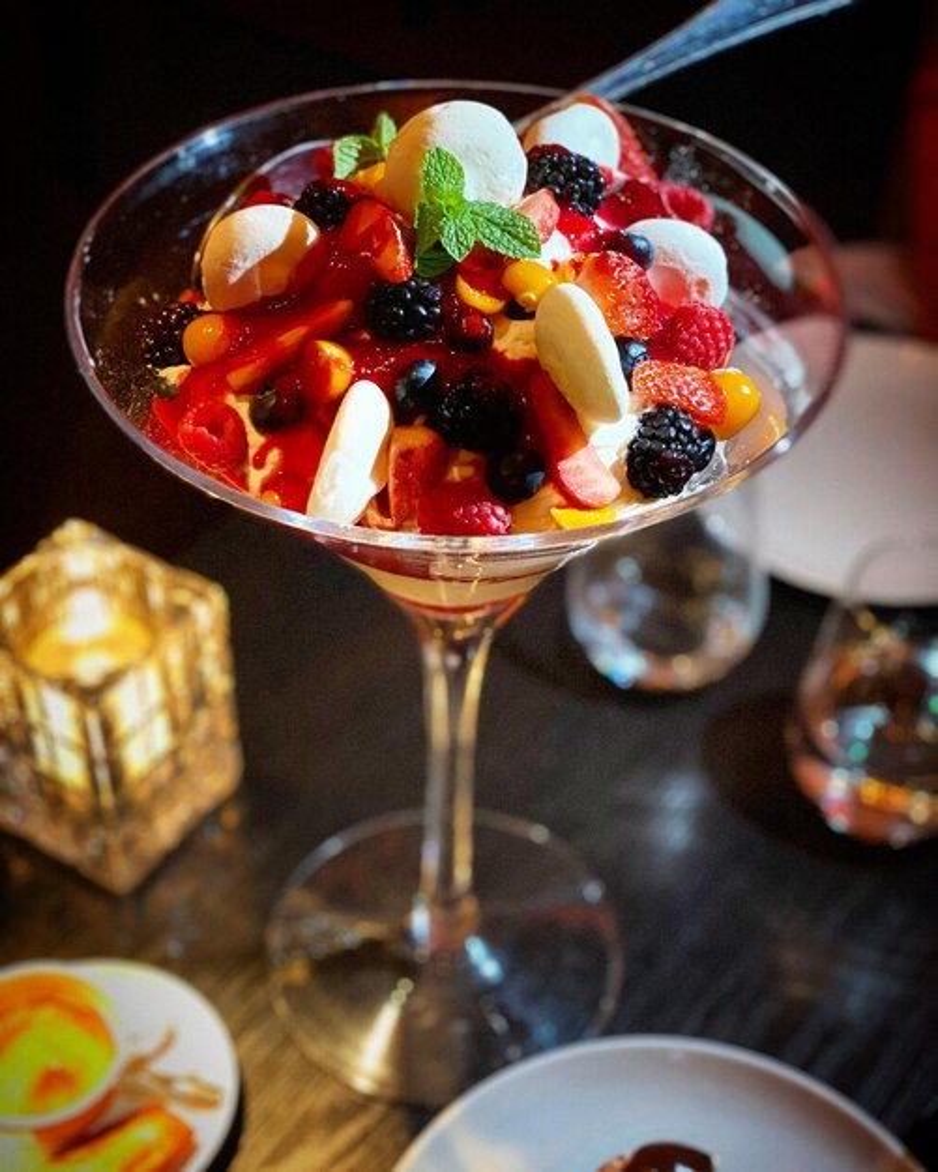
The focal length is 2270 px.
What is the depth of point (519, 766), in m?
0.786
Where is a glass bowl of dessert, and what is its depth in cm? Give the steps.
Position in the image: (455, 463)
Edges: (440, 1099), (463, 88)
Apparent size = √((463 - 440)² + (1099 - 88)²) = 1011 px
True size ≈ 26.6 cm
Distance from the camera = focal length × true size / apparent size = 2270 × 26.6 / 1011 = 59.7 cm
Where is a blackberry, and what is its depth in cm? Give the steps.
Position in the image: (667, 452)
Edges: (639, 491), (689, 416)
Apparent size = √((689 - 639)² + (491 - 416)²) = 90 px
True size ≈ 2.2 cm
Distance from the camera = focal length × true size / apparent size = 2270 × 2.2 / 90 = 55.5 cm
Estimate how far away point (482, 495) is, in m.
0.569
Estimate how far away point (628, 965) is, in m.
0.721
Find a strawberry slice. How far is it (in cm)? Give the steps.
Position in the image: (570, 448)
Edges: (534, 377), (600, 506)
Apparent size = √((600 - 534)² + (506 - 377)²) = 145 px
True size ≈ 3.6 cm
Distance from the camera = focal length × true size / apparent size = 2270 × 3.6 / 145 = 56.4 cm
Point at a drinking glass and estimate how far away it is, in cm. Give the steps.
Position in the image: (450, 875)
Edges: (442, 1099), (450, 88)
Apparent size = √((450 - 442)² + (1099 - 88)²) = 1011 px
True size ≈ 31.2 cm
Distance from the camera = focal length × true size / apparent size = 2270 × 31.2 / 1011 = 70.1 cm
